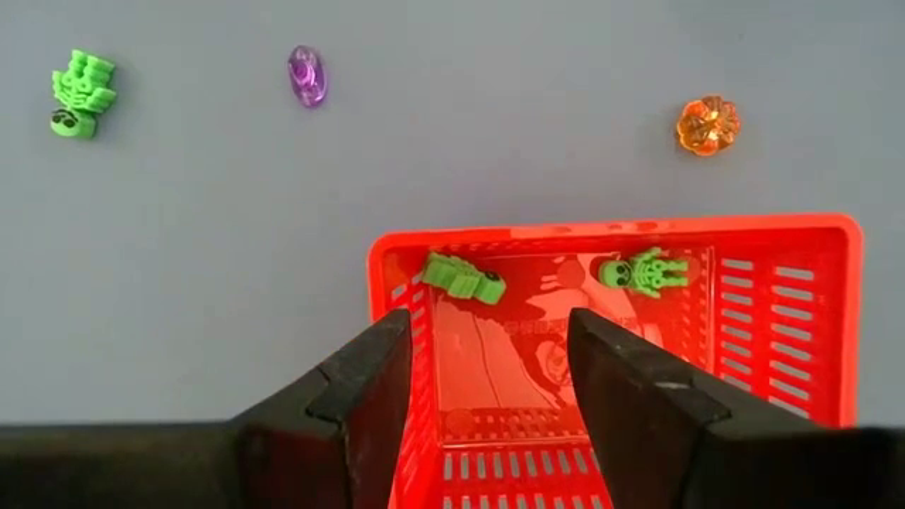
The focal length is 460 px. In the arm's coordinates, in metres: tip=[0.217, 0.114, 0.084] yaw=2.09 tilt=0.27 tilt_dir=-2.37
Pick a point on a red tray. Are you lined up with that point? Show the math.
Red tray: at (835, 283)
Where the gripper would land: (490, 282)
Gap right in the image ≈ 0.110 m
Gap up in the image ≈ 0.006 m
Image right, in the arm's axes = (cos(yaw), sin(yaw)) = (cos(2.09), sin(2.09)) = (-0.496, 0.868)
Image up, in the arm's axes = (-sin(yaw), cos(yaw)) = (-0.868, -0.496)
Move = gap right × image right + gap up × image up = 0.110 × (-0.496, 0.868) + 0.006 × (-0.868, -0.496) = (-0.060, 0.093) m
New position = tip + move = (0.217, 0.114) + (-0.060, 0.093) = (0.157, 0.207) m
Distance to move = √((-0.060)² + 0.093²) = 0.111 m
Lined up (within 0.02 m)? 0.111 ≥ 0.02, so no
